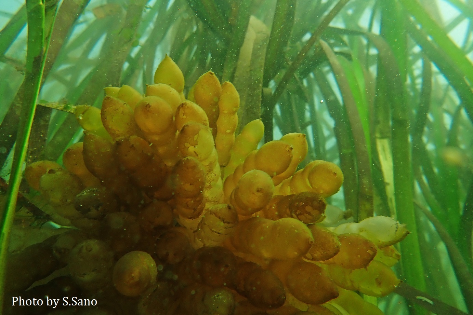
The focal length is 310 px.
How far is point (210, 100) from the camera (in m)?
0.232
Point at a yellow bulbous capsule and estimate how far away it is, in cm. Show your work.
Position in the image: (226, 121)
Edges: (223, 165), (229, 82)
Span in pixels = √((229 - 223)² + (165 - 82)²) = 83 px
Real span ≈ 6.2 cm
Depth = focal length × real span / span in pixels = 310 × 6.2 / 83 = 23.2 cm
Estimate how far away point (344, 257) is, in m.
0.197
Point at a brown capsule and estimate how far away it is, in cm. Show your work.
Position in the image: (259, 285)
Edges: (236, 269), (283, 304)
Span in pixels = √((283 - 236)² + (304 - 269)²) = 59 px
Real span ≈ 3.2 cm
Depth = focal length × real span / span in pixels = 310 × 3.2 / 59 = 16.8 cm
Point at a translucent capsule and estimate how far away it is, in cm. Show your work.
Position in the image: (91, 264)
Edges: (91, 239), (91, 288)
Span in pixels = 288 - 239 = 49 px
Real span ≈ 2.6 cm
Depth = focal length × real span / span in pixels = 310 × 2.6 / 49 = 16.4 cm
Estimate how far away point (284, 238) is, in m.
0.163
